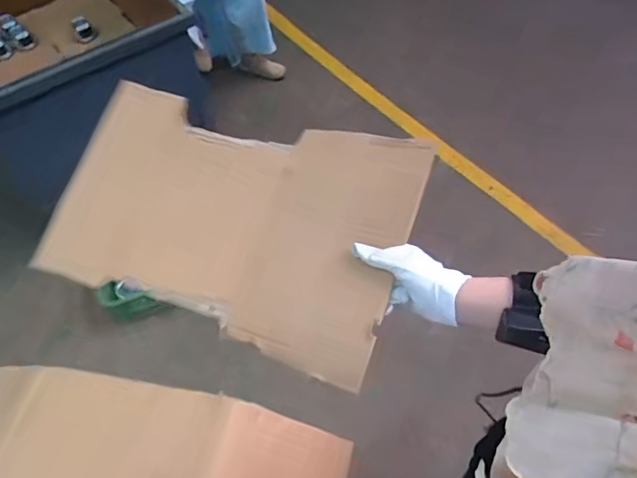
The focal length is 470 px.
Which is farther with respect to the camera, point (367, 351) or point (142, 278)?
point (142, 278)

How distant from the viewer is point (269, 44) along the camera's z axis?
2.108 metres

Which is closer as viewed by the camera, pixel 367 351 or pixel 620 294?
pixel 620 294

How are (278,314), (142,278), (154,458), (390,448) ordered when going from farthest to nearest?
(390,448) > (142,278) > (278,314) > (154,458)

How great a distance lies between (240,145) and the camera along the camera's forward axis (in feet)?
2.257

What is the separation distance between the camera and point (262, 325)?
582 millimetres

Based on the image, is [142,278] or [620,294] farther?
[142,278]

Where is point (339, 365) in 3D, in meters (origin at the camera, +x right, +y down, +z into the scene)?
(0.024, 0.140, 0.528)

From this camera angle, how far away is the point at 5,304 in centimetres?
165.8

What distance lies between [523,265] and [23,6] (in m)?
2.171

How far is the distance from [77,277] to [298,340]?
0.328m

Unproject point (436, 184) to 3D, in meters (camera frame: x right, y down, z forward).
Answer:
(0.448, -0.207, 1.810)

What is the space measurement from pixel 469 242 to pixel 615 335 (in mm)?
1473

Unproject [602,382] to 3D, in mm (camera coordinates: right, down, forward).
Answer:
(163, 82, 272)

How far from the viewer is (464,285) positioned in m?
0.508

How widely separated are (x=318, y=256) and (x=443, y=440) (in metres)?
0.930

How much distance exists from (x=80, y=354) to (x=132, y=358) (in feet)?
0.606

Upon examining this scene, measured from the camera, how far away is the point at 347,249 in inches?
22.68

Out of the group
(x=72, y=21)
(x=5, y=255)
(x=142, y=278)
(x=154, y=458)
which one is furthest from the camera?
(x=5, y=255)

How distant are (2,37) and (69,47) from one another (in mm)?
236

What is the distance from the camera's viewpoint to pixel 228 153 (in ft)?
2.241

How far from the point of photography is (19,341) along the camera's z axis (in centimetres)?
169.0

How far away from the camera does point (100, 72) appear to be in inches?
59.78
